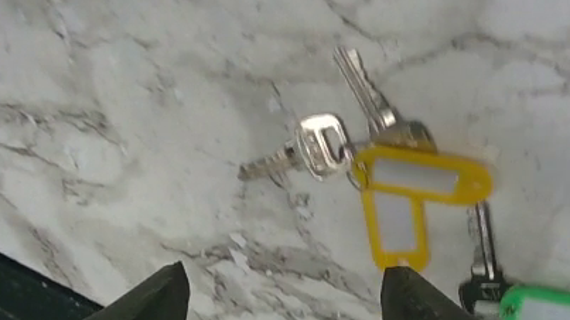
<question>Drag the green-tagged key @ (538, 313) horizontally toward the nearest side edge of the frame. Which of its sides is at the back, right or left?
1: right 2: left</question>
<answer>2</answer>
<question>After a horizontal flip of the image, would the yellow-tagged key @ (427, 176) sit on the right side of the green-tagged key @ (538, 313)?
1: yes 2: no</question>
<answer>1</answer>
